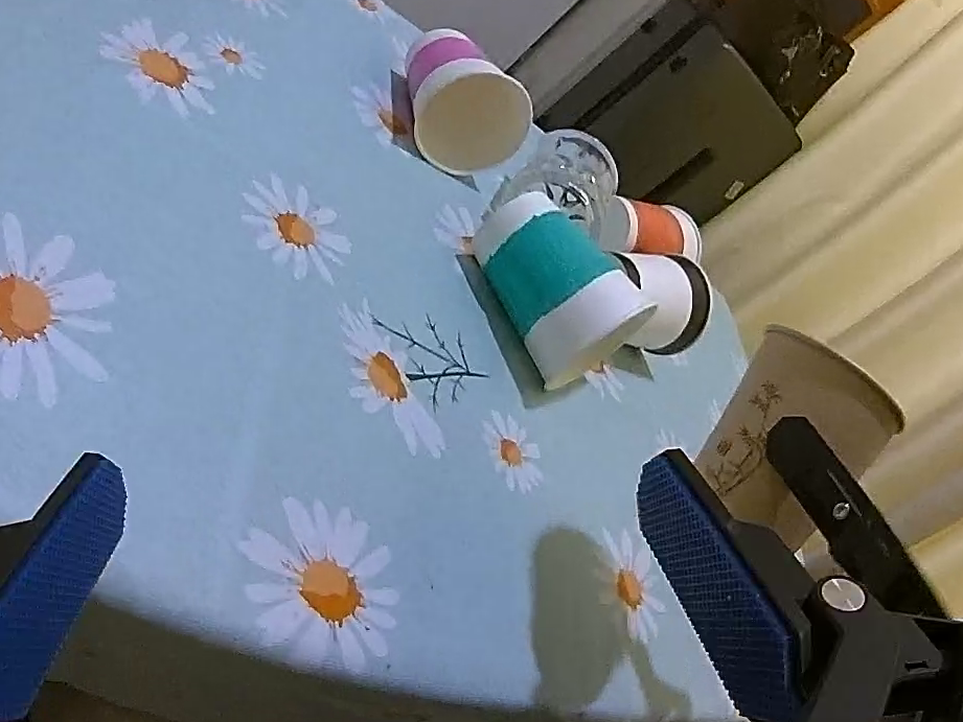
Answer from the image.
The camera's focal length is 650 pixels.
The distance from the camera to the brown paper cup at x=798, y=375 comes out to nineteen centimetres.
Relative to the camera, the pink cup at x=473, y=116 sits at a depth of thirty-eight centimetres.
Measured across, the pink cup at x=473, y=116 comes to nine centimetres.
